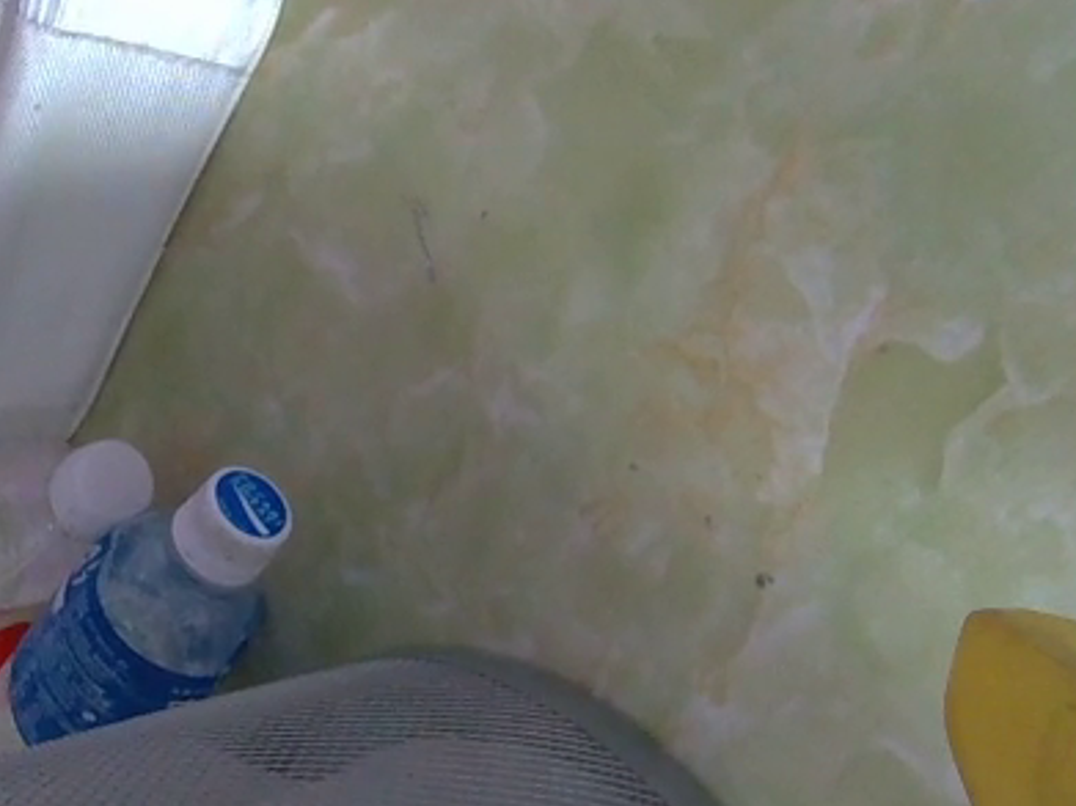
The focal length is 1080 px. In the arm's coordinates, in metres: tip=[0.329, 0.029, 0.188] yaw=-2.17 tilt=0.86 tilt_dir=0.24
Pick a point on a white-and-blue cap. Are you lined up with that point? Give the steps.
White-and-blue cap: pixel (235, 532)
Going straight down, the gripper lands at: (988, 479)
Error right in the image ≈ -0.192 m
Error up in the image ≈ -0.021 m
Image right, in the arm's axes = (cos(yaw), sin(yaw)) = (cos(-2.17), sin(-2.17)) = (-0.564, -0.826)
Image up, in the arm's axes = (-sin(yaw), cos(yaw)) = (0.826, -0.564)
Move = error right × image right + error up × image up = -0.192 × (-0.564, -0.826) + (-0.021) × (0.826, -0.564) = (0.091, 0.170) m
New position = tip + move = (0.329, 0.029) + (0.091, 0.170) = (0.420, 0.199) m
Distance to move = √(0.091² + 0.170²) = 0.193 m
Lined up (within 0.02 m)? 0.193 ≥ 0.02, so no
